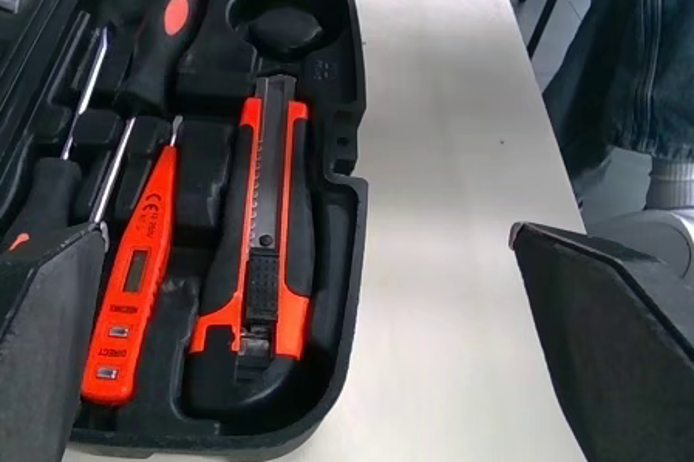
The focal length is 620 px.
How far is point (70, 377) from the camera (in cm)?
8.5
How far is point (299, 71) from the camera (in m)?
0.278
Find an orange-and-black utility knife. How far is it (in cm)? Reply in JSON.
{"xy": [251, 331], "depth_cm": 20.3}
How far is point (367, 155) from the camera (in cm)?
26.7
